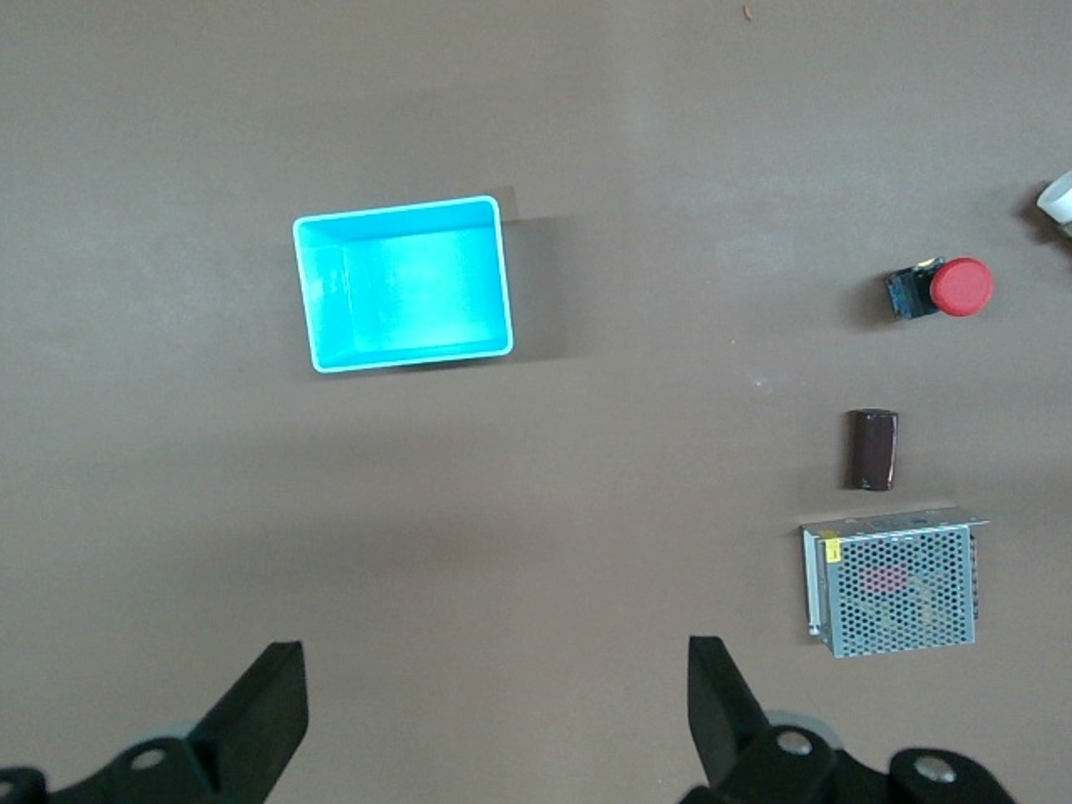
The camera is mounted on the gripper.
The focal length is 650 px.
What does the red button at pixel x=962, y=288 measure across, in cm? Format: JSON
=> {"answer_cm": 4.0}
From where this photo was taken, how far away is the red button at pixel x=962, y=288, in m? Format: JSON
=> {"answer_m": 0.428}
